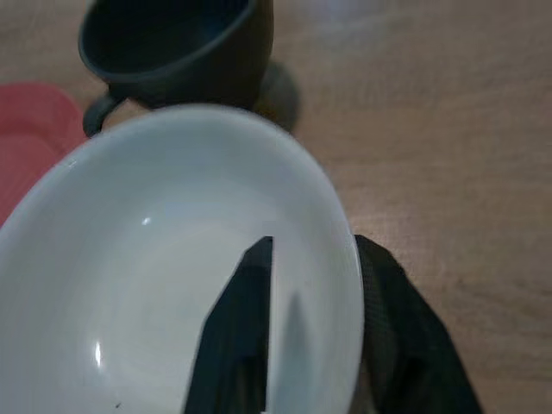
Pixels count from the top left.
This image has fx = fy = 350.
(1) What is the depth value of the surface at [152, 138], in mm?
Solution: Estimated at 131 millimetres.
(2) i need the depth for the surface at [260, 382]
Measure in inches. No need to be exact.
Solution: The surface at [260, 382] sits about 3 inches away.
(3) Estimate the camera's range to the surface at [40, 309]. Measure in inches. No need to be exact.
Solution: About 5 inches.
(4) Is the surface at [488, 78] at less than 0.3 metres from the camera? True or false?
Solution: True.
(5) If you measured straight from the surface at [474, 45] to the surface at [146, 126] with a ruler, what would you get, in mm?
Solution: Somewhere around 155 millimetres.
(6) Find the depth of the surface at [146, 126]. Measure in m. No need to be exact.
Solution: Its depth is about 0.13 metres.
